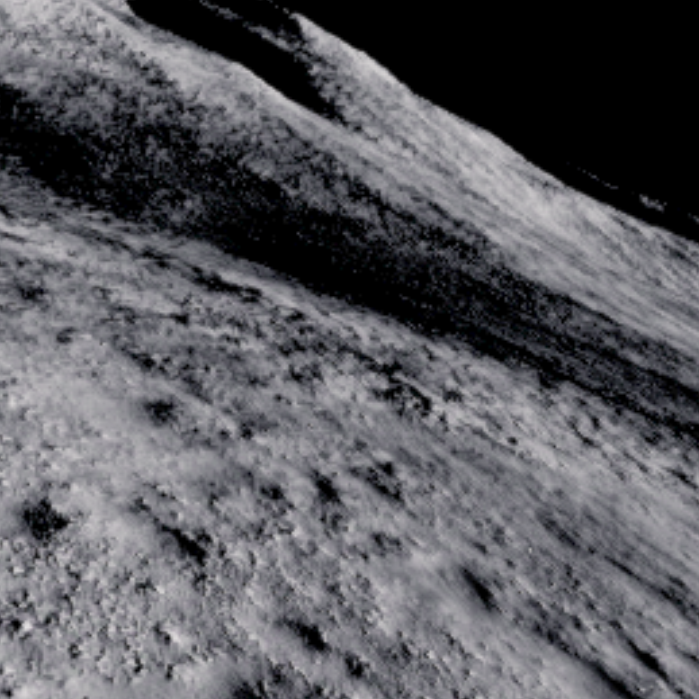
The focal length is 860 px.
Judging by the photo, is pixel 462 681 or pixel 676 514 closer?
pixel 462 681

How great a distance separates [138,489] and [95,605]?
2.17 m

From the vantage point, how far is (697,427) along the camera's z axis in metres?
38.3

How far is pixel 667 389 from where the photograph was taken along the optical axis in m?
49.4

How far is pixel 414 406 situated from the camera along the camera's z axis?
60.2ft

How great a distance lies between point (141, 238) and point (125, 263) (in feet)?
68.9

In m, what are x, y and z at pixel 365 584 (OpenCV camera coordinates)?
(0.22, 2.03, 7.78)

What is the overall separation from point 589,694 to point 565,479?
9.85 m

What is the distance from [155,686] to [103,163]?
7069 centimetres

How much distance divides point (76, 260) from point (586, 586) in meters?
14.4

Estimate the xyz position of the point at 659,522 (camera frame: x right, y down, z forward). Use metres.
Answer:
(6.16, 3.41, 16.36)

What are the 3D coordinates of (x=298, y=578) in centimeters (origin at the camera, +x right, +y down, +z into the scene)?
(-33, 184, 736)

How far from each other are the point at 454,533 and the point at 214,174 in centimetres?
7531

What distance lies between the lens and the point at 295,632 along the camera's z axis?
21.1ft

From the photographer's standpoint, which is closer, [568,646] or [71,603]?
[71,603]

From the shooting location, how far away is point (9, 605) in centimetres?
549

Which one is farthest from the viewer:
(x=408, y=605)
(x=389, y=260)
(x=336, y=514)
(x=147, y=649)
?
(x=389, y=260)

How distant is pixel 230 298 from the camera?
2557cm

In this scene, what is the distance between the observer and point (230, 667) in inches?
223

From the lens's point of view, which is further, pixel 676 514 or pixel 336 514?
pixel 676 514

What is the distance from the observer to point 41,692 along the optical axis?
482 centimetres

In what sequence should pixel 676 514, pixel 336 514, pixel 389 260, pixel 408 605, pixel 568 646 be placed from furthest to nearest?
pixel 389 260 → pixel 676 514 → pixel 336 514 → pixel 568 646 → pixel 408 605

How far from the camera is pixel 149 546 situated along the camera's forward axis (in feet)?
22.7
